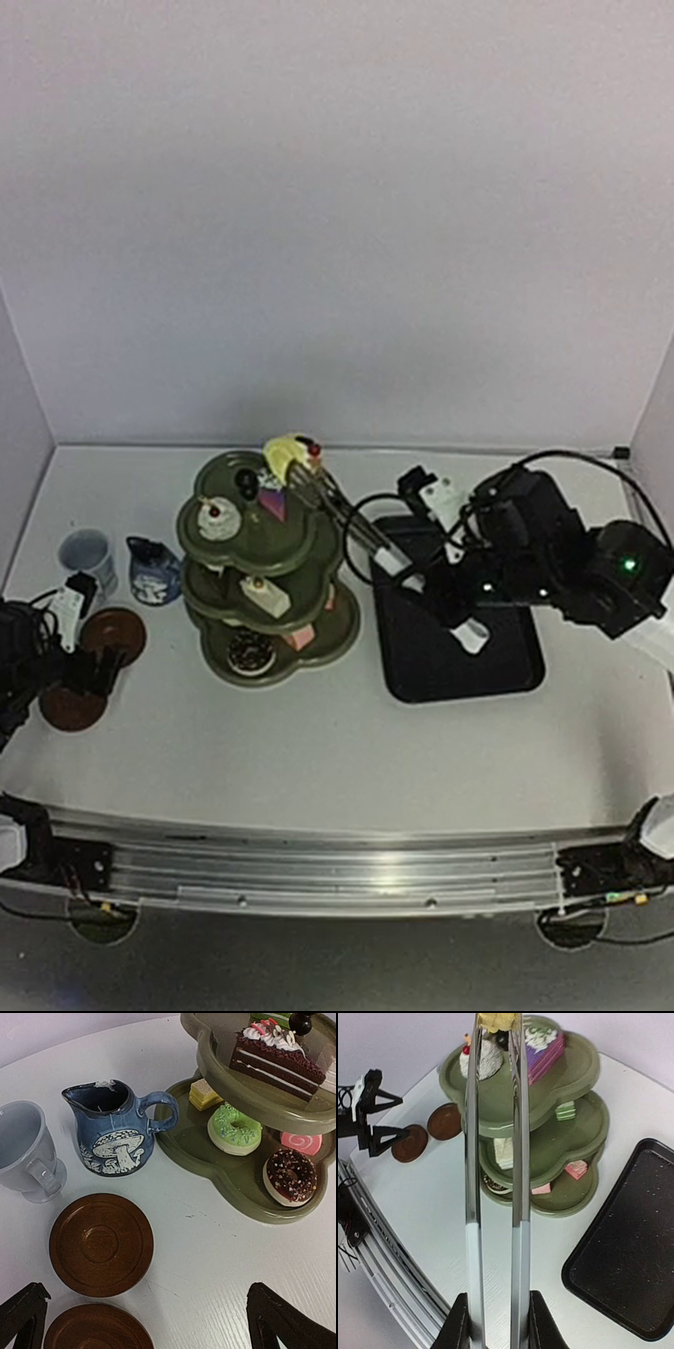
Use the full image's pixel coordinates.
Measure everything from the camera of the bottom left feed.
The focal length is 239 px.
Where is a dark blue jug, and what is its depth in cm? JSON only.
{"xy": [114, 1128], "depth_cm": 22.5}
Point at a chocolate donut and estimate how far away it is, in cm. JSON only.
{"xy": [290, 1176], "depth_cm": 22.9}
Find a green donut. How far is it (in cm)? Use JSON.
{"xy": [234, 1128], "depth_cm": 25.8}
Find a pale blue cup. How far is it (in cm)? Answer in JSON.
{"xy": [11, 1150], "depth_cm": 23.3}
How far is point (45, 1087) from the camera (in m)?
0.365
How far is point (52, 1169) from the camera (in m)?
0.232
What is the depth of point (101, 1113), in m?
0.215
